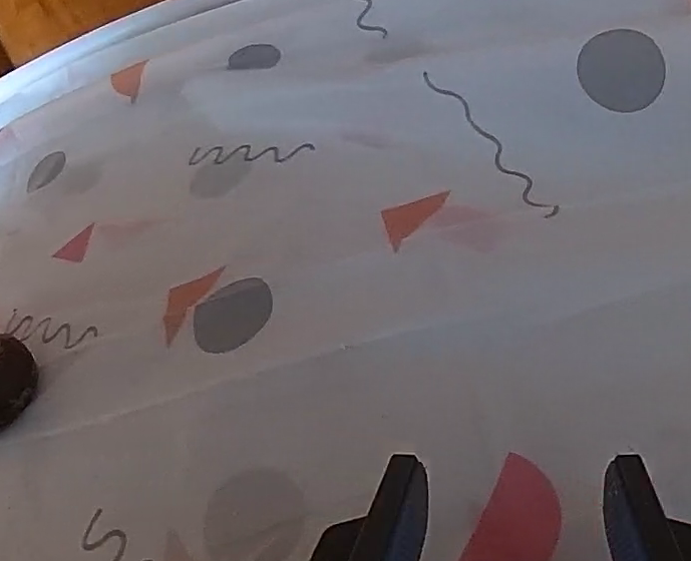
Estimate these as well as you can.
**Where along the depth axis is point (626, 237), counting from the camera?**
6.8 inches.

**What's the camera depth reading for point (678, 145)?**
7.2 inches.

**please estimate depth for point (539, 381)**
5.9 inches.

